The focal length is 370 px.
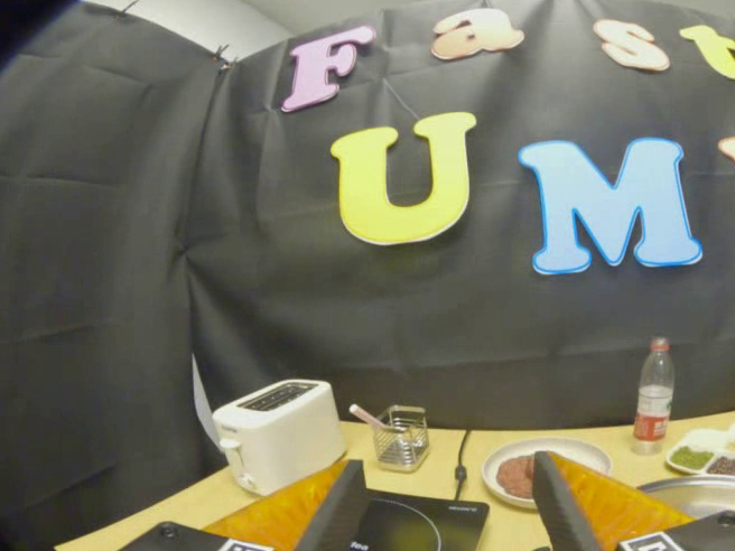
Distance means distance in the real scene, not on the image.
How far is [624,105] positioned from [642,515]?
87.8 cm

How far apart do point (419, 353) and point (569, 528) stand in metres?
0.69

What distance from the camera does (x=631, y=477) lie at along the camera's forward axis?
1.179 ft

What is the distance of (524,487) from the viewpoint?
41.5 centimetres

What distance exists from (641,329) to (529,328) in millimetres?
238

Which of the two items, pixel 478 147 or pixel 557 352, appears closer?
pixel 557 352

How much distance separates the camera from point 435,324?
2.417 ft

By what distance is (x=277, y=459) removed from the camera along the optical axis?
0.50 metres

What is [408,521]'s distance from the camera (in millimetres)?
338

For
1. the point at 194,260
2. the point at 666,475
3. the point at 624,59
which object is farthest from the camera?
the point at 194,260

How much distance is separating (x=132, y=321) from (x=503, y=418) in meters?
0.97

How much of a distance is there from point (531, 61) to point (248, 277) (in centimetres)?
96.7

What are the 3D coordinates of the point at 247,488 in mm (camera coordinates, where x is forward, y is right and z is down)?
(493, -233, 403)

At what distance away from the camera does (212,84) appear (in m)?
1.14

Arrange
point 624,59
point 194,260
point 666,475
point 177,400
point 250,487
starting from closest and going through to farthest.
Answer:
point 666,475 < point 250,487 < point 624,59 < point 177,400 < point 194,260

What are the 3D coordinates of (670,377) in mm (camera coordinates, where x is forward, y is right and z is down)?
(400, 483, 182)

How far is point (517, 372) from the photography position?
0.66 meters

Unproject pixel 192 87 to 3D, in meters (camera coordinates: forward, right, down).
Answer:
(1.067, -0.712, -0.812)

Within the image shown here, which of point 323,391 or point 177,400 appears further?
point 177,400

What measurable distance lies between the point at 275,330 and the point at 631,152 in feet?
3.20

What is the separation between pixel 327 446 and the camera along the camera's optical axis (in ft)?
2.02

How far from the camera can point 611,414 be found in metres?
0.56
